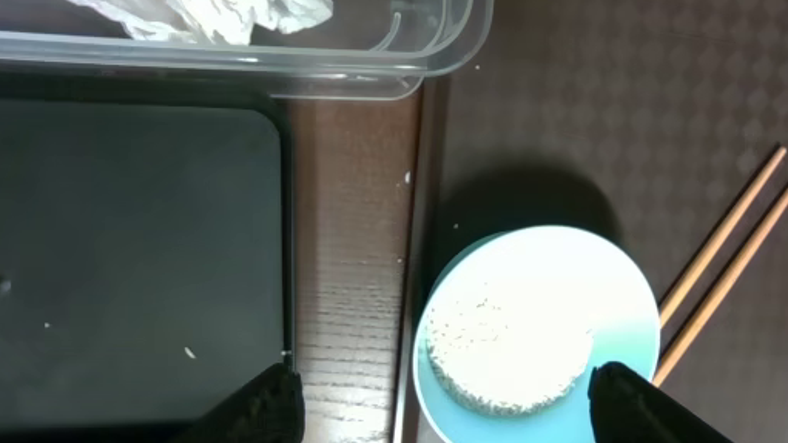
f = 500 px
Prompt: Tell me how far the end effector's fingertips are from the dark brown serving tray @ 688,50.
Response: Approximately 25.2 centimetres

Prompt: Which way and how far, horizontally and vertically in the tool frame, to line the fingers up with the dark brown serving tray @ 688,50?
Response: 13.3 centimetres to the right, 3.2 centimetres up

